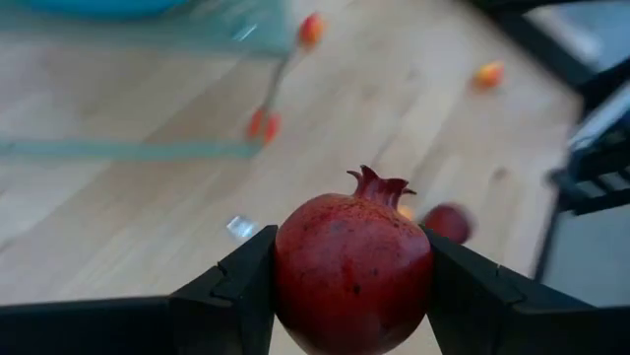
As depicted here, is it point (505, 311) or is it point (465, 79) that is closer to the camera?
point (505, 311)

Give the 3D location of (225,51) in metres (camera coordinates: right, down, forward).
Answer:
(-0.051, -0.072, 0.176)

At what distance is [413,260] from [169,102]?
30.4 cm

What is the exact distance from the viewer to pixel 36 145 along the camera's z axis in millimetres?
263

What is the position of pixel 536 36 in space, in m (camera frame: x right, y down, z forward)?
(0.375, -0.245, 0.538)

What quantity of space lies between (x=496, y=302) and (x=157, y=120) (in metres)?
0.315

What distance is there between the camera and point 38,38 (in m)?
0.294

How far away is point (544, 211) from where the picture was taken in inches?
16.58

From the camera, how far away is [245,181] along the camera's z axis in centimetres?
30.8

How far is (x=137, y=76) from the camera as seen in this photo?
31.1 centimetres

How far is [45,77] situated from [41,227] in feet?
0.454

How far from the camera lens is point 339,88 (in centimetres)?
38.4

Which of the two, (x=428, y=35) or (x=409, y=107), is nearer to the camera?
(x=409, y=107)

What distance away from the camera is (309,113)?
359 millimetres

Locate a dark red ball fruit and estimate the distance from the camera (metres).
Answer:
(355,271), 0.075 metres

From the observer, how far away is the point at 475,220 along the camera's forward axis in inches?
14.95

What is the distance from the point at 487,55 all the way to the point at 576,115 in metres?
0.184

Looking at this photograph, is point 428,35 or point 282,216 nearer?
point 282,216
